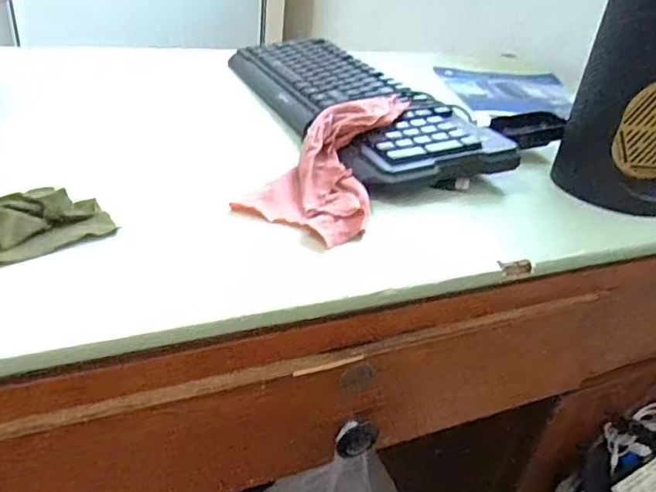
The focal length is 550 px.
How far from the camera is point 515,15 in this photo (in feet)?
3.801

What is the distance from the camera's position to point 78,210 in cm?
38.8

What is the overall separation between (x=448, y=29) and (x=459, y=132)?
3.042 feet

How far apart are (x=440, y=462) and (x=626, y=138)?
1.716 feet

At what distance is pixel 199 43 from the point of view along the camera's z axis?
1.806m

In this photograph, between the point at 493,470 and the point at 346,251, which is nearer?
the point at 346,251

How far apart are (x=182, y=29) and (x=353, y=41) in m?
0.586

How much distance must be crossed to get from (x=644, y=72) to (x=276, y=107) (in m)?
0.368

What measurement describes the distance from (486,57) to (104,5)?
45.50 inches

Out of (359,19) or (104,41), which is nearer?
(359,19)

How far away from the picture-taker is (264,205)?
17.60 inches

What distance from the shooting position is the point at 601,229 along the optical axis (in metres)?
0.516

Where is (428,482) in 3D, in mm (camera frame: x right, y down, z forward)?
(149, 353, 825)

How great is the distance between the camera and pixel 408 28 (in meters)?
1.421

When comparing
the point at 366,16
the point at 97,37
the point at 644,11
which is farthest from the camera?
the point at 97,37

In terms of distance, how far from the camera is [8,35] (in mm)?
1526

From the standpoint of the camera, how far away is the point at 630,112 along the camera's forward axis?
0.472 metres

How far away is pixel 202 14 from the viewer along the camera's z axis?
177.0 centimetres

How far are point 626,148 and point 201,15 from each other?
1.587 meters

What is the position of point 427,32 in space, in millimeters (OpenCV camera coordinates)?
(248, -531, 1377)

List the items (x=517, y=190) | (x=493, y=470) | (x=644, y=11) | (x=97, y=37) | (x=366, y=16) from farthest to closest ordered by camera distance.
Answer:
(x=97, y=37) → (x=366, y=16) → (x=493, y=470) → (x=517, y=190) → (x=644, y=11)

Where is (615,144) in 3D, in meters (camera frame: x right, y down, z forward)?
(0.253, -0.090, 0.487)
